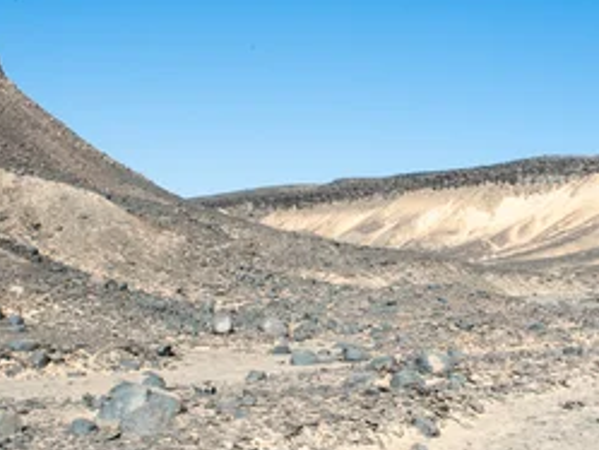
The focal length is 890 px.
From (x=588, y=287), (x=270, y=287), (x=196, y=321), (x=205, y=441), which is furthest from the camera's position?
(x=588, y=287)

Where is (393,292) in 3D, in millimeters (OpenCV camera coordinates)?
(2783, 1998, 26108)

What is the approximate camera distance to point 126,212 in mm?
25718

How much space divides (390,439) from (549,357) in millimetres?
7181

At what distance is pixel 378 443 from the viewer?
10.7m

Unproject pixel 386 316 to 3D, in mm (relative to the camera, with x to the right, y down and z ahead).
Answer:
(2181, 2300, 22169)

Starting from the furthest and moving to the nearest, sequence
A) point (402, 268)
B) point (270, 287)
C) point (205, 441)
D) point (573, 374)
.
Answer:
point (402, 268) > point (270, 287) > point (573, 374) > point (205, 441)

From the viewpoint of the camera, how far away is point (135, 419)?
34.2 ft

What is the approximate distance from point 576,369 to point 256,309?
335 inches

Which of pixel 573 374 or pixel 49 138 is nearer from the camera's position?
pixel 573 374

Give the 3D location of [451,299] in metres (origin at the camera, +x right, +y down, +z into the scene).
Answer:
(4.31, 2.12, 25.02)

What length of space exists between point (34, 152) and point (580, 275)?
26.8 metres

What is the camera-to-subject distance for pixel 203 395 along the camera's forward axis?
40.3 feet

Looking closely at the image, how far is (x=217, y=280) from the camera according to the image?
79.3 ft

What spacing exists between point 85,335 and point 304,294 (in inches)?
305

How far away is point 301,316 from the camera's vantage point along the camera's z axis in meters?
21.6

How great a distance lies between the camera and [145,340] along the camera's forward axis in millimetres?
17962

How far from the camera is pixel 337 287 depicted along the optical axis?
25.6 metres

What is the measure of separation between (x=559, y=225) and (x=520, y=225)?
178 inches

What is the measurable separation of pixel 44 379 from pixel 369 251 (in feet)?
63.1

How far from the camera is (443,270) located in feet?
104

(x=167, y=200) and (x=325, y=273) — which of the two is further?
(x=167, y=200)

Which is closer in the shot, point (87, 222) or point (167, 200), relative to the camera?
point (87, 222)
